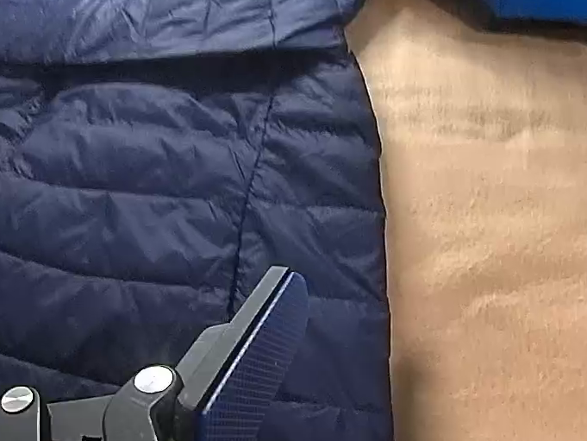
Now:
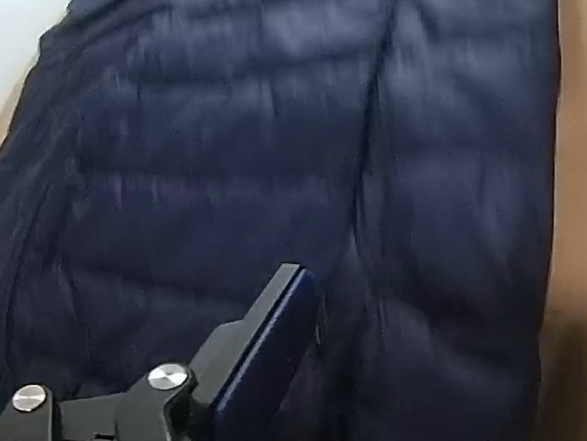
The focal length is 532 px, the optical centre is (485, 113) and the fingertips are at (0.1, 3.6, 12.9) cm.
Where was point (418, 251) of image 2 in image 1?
out of view
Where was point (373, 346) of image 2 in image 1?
out of view
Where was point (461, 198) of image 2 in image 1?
[324, 431]
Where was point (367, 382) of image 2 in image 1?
out of view
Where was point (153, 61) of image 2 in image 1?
[2, 204]
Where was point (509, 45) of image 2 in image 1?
[347, 288]
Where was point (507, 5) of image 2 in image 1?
[343, 245]
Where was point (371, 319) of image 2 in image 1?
out of view
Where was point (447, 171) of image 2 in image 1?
[310, 411]
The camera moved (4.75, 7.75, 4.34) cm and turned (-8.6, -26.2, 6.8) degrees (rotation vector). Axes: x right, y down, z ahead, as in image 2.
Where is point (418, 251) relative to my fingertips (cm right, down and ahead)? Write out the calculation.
Match in image 1: out of view, so can't triangulate
Depth by eye: about 16.5 cm
Right of the camera = (x - centre x) * depth / focal length = (418 - 485) * 16.5 / 532 = -2.1 cm
Down from the camera = (y - centre y) * depth / focal length = (251 - 113) * 16.5 / 532 = 4.3 cm
Offset = (right, down, depth) - fingertips = (-2.1, 4.3, 16.5) - (0.1, 3.6, 12.9) = (-2.2, 0.7, 3.6) cm
Between the fingers? no
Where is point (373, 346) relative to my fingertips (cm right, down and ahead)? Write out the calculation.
Match in image 1: out of view, so can't triangulate
Depth by eye: about 15.5 cm
Right of the camera: about -3.6 cm
Down from the camera: about 7.4 cm
Offset = (right, down, depth) - fingertips = (-3.6, 7.4, 15.5) - (0.1, 3.6, 12.9) = (-3.7, 3.8, 2.6) cm
Between the fingers? no
